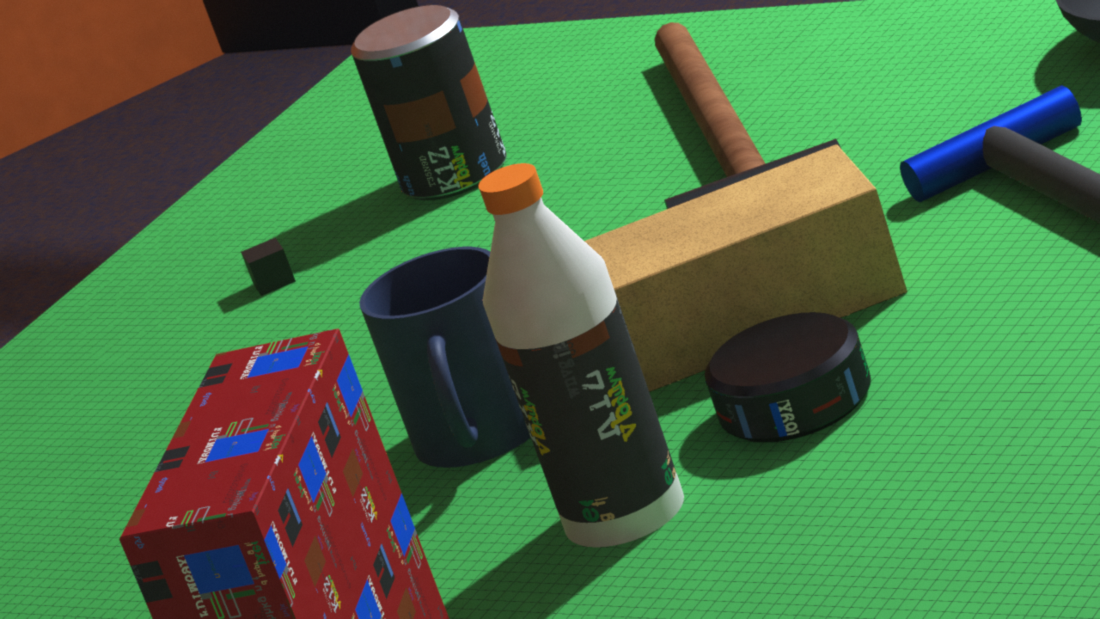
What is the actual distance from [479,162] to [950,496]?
24.79 inches

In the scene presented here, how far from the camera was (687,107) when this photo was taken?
2.328m

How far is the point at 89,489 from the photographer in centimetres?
208.8

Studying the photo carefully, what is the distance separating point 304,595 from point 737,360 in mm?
400

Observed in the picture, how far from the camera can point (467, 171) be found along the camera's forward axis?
2308 millimetres

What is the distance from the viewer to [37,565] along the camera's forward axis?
2.019m

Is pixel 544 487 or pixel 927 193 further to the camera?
pixel 927 193

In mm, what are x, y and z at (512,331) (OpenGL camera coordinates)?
(-19, -11, -1781)

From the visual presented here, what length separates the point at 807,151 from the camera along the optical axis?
2.133m

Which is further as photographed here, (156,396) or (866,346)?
(156,396)

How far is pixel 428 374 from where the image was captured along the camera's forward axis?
1938 millimetres

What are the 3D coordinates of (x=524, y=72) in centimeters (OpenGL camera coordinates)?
(-1.8, 16.6, -247.9)

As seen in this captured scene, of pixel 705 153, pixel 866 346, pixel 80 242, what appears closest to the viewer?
pixel 866 346

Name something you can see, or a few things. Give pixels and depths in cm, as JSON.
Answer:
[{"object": "mug", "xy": [444, 358], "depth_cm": 190.6}]

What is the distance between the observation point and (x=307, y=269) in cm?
228.4

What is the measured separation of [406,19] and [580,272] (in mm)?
576

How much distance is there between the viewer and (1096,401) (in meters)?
1.802

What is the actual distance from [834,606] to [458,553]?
25.1 centimetres
